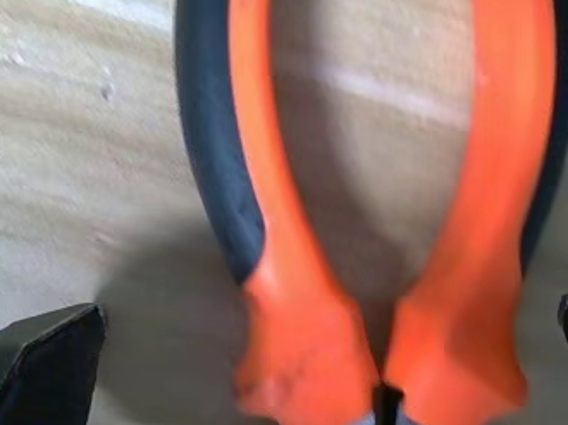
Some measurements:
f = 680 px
Question: Estimate the distance between the camera and the pliers seen at 469,307. [meters] Use a full sentence.
Answer: The range from the camera to the pliers seen at 469,307 is 0.095 meters.

Question: how far is point 160,145 from the pliers seen at 469,307 in real life
[meters] Use a full sentence.
Answer: From the pliers seen at 469,307 to point 160,145 it is 0.051 meters.

Question: Estimate the camera's range to point 160,145. [meters] Use a full sentence.
Answer: Along the camera's viewing axis, point 160,145 is 0.104 meters out.

